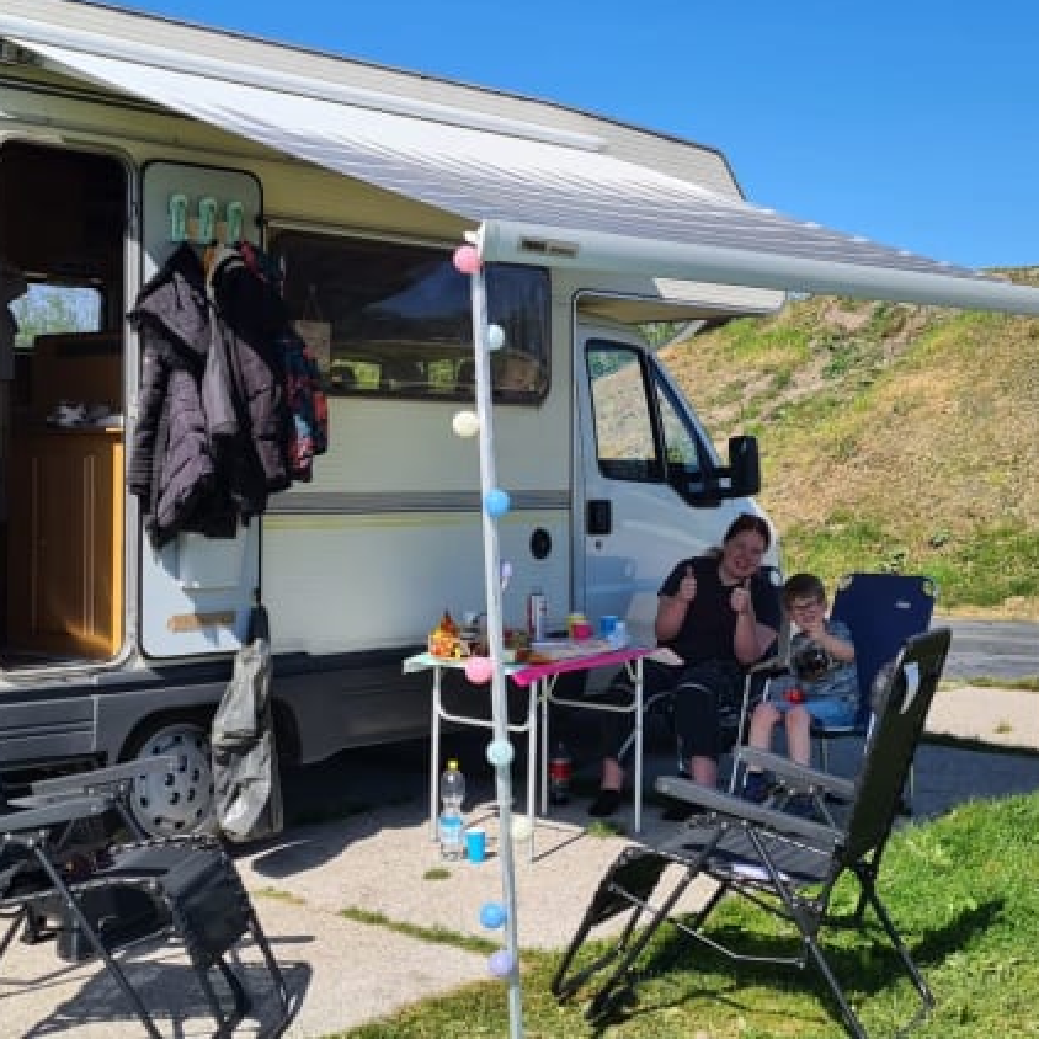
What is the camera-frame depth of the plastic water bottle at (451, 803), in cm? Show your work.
Opposite edges: (452, 758), (450, 860)
Physical size parallel to the image plane ~ 38.4 cm
Apparent size = sqrt((452 - 450)**2 + (860 - 758)**2) = 102 px
Focal length ~ 1630 px
Distance = focal length * physical size / apparent size = 1630 * 38.4 / 102 = 613.6 cm
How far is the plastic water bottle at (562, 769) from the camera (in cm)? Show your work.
Opposite edges: (559, 741), (563, 804)
Physical size parallel to the image plane ~ 27.1 cm
Apparent size = sqrt((563 - 559)**2 + (804 - 741)**2) = 63 px
Distance = focal length * physical size / apparent size = 1630 * 27.1 / 63 = 701.2 cm
